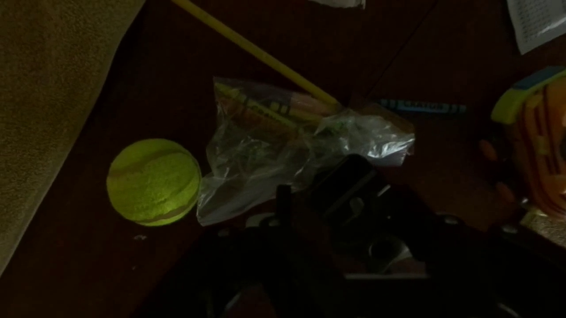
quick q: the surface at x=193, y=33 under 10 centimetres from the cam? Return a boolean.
False

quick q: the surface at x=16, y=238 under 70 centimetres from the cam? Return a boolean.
True

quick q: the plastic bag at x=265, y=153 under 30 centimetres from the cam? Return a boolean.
True

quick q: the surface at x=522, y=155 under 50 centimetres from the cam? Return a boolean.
True

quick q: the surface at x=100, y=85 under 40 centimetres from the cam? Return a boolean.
True

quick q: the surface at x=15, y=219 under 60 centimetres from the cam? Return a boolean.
True

